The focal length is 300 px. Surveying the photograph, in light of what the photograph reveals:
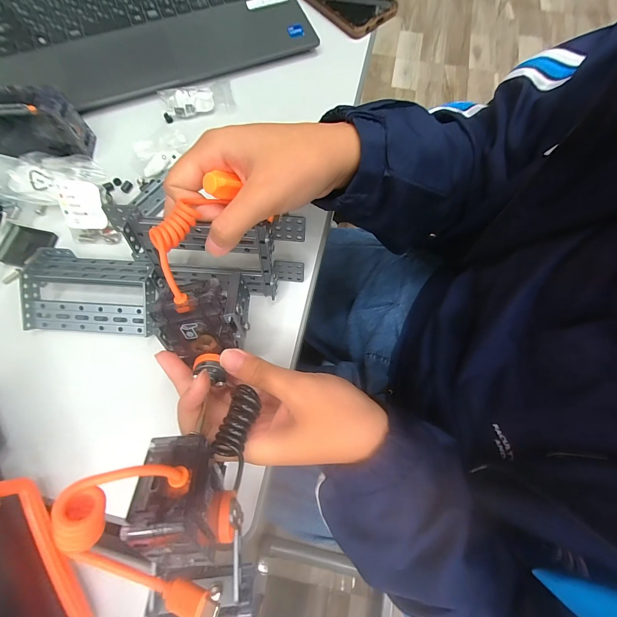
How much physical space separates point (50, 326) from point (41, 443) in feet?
0.301

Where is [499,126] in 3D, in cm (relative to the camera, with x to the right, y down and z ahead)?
(17.1, -16.3, 27.2)

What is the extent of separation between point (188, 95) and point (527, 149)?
326 millimetres

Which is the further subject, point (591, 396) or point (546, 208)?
point (546, 208)

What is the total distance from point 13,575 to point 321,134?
1.052ft

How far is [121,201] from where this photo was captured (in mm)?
301

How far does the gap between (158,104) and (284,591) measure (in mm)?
954

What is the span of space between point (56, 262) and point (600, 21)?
2181 millimetres

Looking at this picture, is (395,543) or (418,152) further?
(418,152)

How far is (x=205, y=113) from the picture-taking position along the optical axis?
0.328 m

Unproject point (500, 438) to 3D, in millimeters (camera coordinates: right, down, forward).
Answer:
(135, 92, 214)

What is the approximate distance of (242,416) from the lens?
0.167 meters

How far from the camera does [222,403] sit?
8.31 inches

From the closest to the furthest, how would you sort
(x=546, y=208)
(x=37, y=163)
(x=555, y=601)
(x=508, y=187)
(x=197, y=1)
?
(x=555, y=601)
(x=546, y=208)
(x=508, y=187)
(x=37, y=163)
(x=197, y=1)

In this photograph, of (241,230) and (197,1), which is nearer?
(241,230)

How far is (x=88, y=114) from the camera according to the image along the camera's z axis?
12.60 inches

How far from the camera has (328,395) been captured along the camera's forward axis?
18.6cm

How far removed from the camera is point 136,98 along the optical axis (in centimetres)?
32.7

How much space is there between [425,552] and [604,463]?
109 millimetres

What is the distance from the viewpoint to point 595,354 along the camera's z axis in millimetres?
174

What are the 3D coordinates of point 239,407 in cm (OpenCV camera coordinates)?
(-3.8, 5.5, 16.9)

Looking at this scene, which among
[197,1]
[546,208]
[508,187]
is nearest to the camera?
[546,208]

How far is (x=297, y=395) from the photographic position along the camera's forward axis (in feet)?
0.610
